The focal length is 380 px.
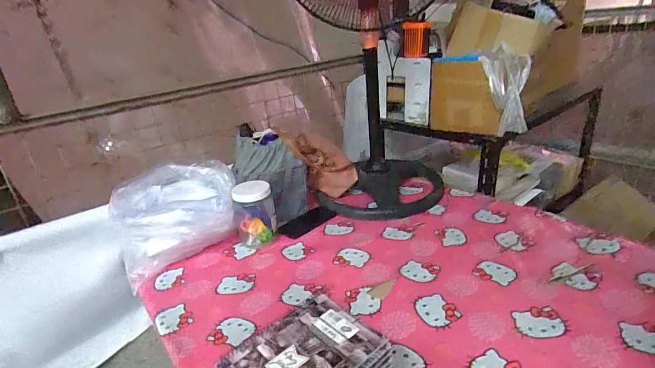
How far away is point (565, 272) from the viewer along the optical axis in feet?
2.48

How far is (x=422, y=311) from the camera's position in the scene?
704 millimetres

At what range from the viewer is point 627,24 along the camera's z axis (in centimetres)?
137.1

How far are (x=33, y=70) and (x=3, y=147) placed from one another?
45.1 cm

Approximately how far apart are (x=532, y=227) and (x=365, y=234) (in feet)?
1.34

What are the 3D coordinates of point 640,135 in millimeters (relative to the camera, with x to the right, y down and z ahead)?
(1203, -187, 1448)

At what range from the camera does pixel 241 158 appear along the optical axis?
106.7 cm

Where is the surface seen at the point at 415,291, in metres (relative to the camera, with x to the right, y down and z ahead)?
(0.177, 0.216, 0.758)

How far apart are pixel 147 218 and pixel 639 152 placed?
5.726 ft

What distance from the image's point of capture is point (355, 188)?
1189 millimetres

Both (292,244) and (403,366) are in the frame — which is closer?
(403,366)

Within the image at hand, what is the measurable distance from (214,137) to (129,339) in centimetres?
57.9

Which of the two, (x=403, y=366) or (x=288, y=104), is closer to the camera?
(x=403, y=366)

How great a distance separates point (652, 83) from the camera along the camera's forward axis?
140.3 cm

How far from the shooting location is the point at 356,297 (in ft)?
2.48

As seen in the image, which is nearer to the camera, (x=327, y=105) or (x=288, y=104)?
(x=288, y=104)

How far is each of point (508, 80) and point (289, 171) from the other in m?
0.62

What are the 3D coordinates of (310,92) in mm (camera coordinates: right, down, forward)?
(-59, -319, 1314)

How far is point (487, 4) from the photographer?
1063mm

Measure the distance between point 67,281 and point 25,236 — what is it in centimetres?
13.7

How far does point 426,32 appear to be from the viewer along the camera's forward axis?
131.7 cm

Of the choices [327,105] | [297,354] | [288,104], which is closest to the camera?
[297,354]

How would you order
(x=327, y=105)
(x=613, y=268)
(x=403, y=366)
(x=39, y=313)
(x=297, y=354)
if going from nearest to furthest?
(x=297, y=354)
(x=403, y=366)
(x=613, y=268)
(x=39, y=313)
(x=327, y=105)
